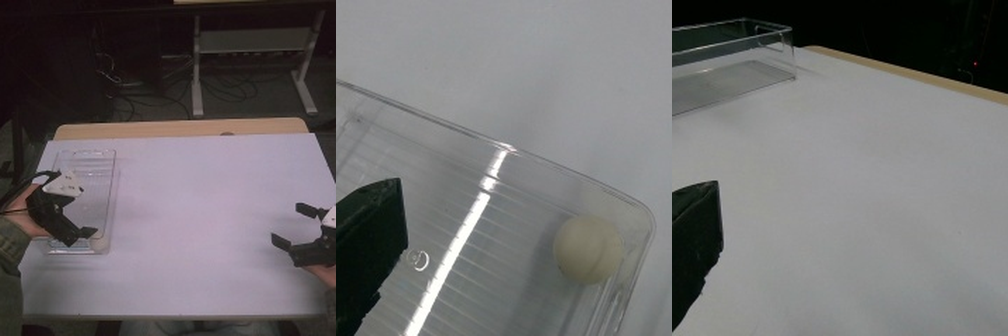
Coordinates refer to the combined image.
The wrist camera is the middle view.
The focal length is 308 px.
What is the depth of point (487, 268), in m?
0.216
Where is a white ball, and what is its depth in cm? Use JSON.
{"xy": [587, 249], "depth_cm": 18.8}
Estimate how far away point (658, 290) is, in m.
0.199
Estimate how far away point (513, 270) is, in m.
0.214
